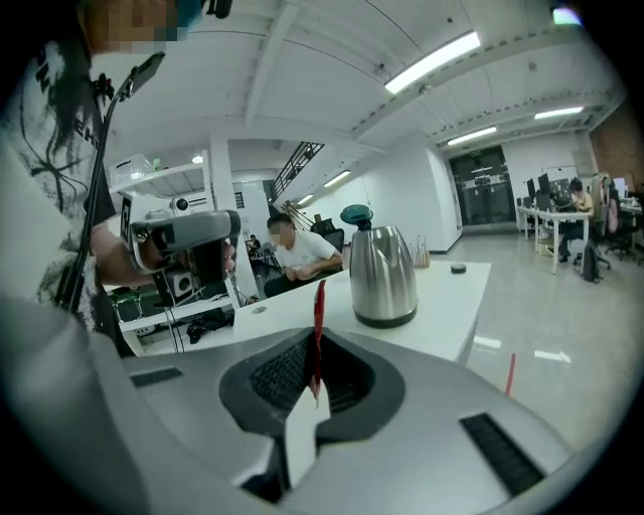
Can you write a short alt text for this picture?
Wide-angle view from a gripper in a bright workspace, with a kettle on a white table and people sitting in the background.
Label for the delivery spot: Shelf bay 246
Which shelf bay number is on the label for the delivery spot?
The label says shelf bay 246.
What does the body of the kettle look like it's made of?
It looks like shiny metal, probably stainless steel.
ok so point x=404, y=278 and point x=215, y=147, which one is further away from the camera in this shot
point x=215, y=147
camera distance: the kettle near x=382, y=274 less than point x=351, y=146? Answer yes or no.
yes
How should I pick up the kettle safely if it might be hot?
Hold it by its handle, keep it upright, and avoid touching the body.
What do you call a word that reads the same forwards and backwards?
It's called a palindrome.
